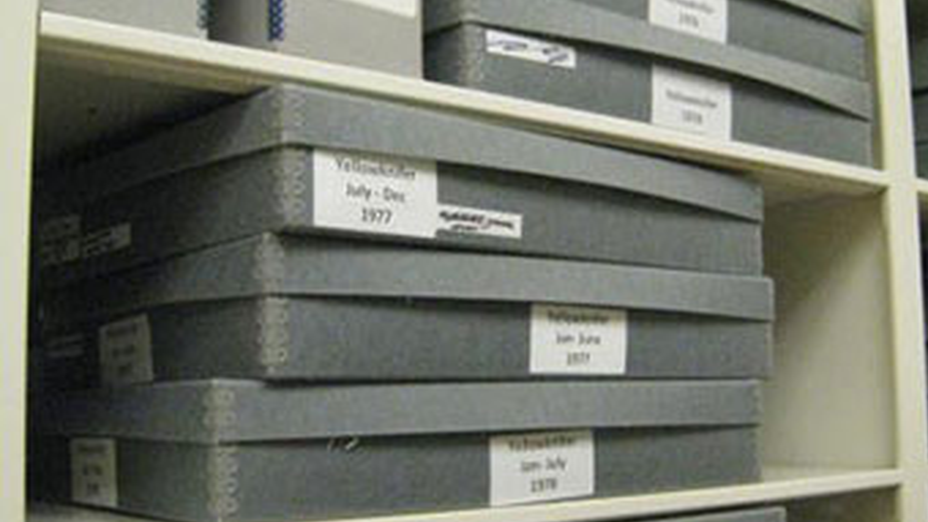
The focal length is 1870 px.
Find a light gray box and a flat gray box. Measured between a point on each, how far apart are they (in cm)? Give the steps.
Light gray box: at (386, 189), depth ≈ 156.4 cm
Flat gray box: at (405, 318), depth ≈ 157.8 cm
Gap across the image ≈ 10.9 cm
Depth gap = 157.8 - 156.4 = 1.4 cm
Distance = √(gap across the image² + depth gap²) = √(10.9² + 1.4²) = 11.0 cm
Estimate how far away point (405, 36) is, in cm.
162.2
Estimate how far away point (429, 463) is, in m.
1.59
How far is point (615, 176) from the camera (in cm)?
174.1
